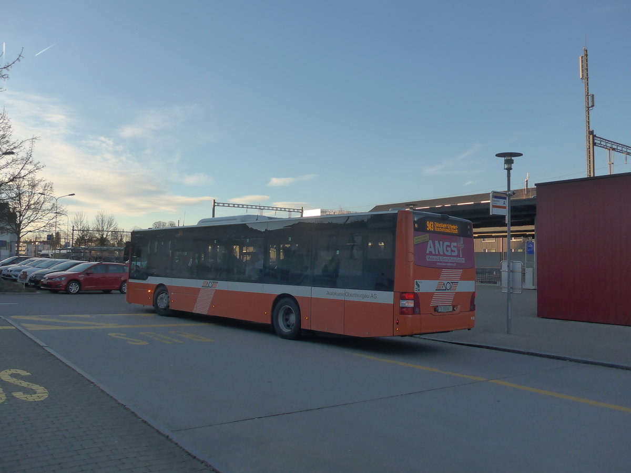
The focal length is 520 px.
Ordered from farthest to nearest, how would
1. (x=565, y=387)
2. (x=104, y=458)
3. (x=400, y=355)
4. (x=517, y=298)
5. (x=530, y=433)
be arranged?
(x=517, y=298) → (x=400, y=355) → (x=565, y=387) → (x=530, y=433) → (x=104, y=458)

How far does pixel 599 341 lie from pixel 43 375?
11.6 metres

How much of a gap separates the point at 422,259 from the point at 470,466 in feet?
20.1

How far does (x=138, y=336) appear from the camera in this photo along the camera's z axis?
470 inches

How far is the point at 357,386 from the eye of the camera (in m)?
7.57

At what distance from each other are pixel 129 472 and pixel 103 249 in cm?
6719

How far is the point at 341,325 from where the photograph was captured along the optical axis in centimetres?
1108

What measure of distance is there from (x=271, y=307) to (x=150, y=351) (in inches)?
141

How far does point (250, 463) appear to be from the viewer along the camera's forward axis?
454cm

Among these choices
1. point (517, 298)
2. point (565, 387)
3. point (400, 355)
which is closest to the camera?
point (565, 387)

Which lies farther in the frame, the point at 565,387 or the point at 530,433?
the point at 565,387

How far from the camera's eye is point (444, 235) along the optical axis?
11.0m

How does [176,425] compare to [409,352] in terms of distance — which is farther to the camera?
[409,352]

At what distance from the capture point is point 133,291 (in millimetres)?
17828

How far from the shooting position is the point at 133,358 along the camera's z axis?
926 centimetres

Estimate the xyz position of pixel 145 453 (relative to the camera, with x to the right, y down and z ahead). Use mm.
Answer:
(-1520, 1938, 4664)

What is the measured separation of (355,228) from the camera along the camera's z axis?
11141 mm

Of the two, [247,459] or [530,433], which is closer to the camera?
[247,459]

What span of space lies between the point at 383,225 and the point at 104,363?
575 centimetres

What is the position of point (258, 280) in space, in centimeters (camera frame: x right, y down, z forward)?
(-145, 114, 1337)

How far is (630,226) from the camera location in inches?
581

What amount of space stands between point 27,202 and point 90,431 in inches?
1506

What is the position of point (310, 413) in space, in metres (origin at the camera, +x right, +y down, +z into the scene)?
(-0.06, 2.06, 6.07)
